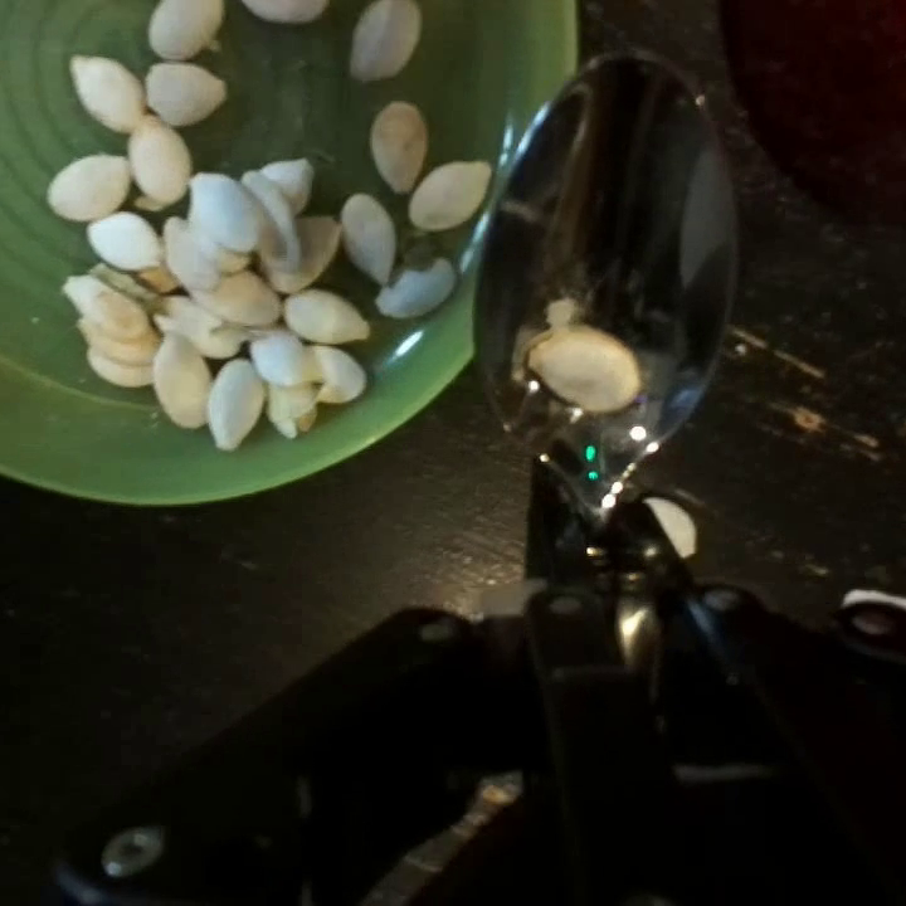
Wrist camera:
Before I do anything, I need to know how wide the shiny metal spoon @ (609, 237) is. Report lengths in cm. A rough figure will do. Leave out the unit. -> 4
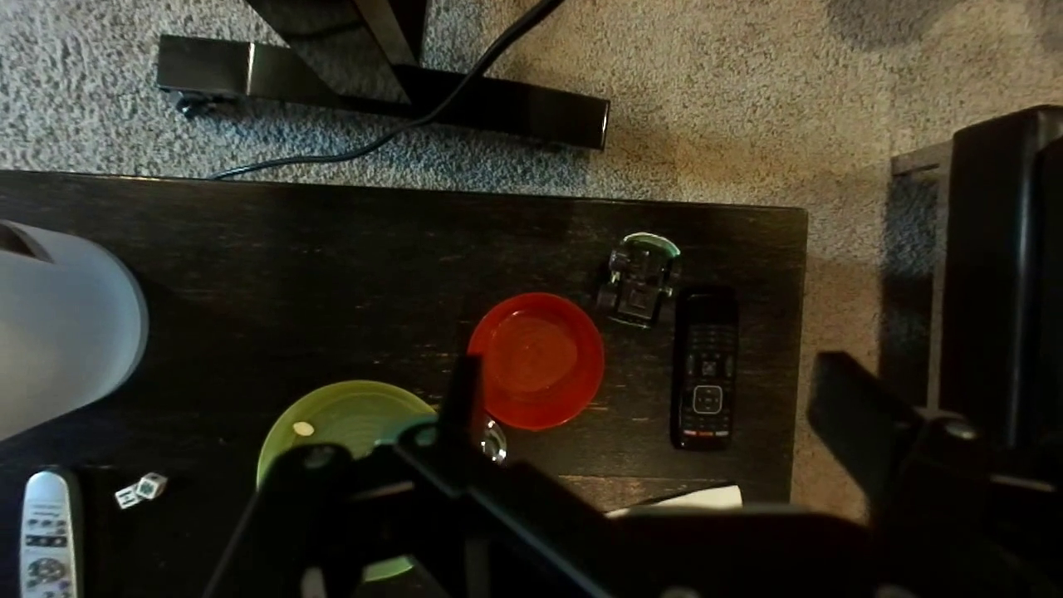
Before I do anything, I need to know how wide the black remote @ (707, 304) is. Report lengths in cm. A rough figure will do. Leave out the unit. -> 6
